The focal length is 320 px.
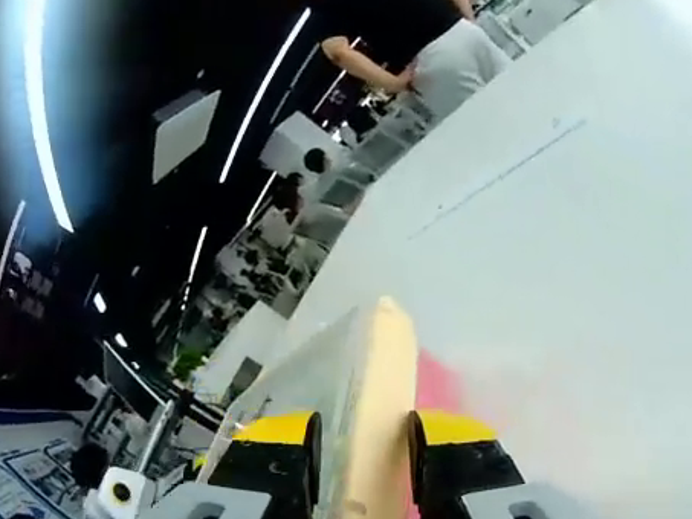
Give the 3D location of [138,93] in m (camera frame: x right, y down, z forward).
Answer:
(-2.009, -1.595, 2.320)

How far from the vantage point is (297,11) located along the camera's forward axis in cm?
327.0

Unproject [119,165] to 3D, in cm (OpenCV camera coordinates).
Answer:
(-247.3, -103.4, 277.5)

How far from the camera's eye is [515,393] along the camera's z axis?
159mm

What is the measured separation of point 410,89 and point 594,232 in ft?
3.914

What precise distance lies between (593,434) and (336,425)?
0.120m

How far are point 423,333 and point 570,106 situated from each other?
12.98 inches

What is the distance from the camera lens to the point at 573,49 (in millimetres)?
372

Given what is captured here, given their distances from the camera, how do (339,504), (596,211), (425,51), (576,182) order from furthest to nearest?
1. (425,51)
2. (576,182)
3. (596,211)
4. (339,504)

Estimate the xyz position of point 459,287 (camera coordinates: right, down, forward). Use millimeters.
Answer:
(105, 26, 287)

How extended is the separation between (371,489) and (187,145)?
13.746ft

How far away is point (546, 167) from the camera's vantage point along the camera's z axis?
274 mm

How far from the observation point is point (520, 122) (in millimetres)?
397

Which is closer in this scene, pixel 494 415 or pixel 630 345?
pixel 630 345

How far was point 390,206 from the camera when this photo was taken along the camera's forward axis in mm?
724

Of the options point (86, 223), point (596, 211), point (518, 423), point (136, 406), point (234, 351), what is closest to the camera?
point (518, 423)

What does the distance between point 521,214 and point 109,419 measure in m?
5.078

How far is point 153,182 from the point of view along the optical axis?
337.0cm

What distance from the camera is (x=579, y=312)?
0.500 feet

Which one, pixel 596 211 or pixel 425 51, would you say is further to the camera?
pixel 425 51

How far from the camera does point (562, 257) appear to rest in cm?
19.1

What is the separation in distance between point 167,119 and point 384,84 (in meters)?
2.665

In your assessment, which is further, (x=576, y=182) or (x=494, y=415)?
(x=576, y=182)
